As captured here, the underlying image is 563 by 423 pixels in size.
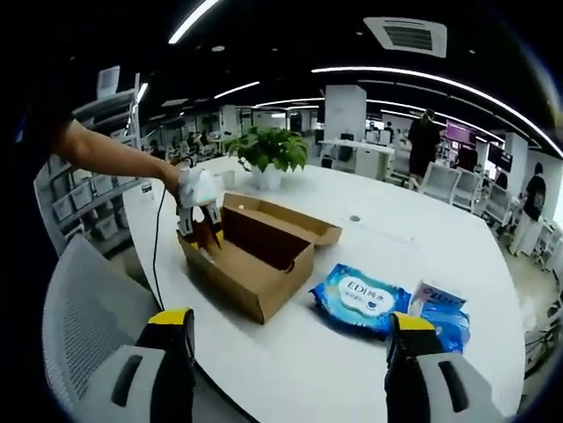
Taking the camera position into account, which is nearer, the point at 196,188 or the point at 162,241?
the point at 196,188

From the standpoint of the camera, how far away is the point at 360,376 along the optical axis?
19.6 centimetres

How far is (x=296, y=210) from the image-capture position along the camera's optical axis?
668 millimetres

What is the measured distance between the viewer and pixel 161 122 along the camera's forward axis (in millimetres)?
4170

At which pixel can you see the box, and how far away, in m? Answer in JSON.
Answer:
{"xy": [255, 260], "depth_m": 0.431}

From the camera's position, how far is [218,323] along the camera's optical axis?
284 millimetres

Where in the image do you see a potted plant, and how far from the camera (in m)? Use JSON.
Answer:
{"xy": [273, 150], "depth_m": 0.738}

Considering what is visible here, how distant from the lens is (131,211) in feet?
2.339

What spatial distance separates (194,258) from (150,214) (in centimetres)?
53.6

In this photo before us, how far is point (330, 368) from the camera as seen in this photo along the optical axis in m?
0.215

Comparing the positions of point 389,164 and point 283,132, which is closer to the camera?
point 283,132

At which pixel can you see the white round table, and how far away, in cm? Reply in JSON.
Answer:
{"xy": [352, 370], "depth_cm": 20.8}

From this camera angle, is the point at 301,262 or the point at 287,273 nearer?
the point at 287,273

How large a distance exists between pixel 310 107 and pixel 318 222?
5.974 m

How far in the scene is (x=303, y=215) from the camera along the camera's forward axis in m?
0.529

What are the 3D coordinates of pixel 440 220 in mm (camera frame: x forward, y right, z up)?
(604, 640, 25)

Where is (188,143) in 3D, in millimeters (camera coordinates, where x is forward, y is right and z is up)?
(5006, -3305, 2724)

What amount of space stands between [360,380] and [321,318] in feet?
0.442

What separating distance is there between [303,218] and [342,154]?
14.591 feet

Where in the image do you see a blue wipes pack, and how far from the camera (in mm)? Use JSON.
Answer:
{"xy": [361, 295], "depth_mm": 296}

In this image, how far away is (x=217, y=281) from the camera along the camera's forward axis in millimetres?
321
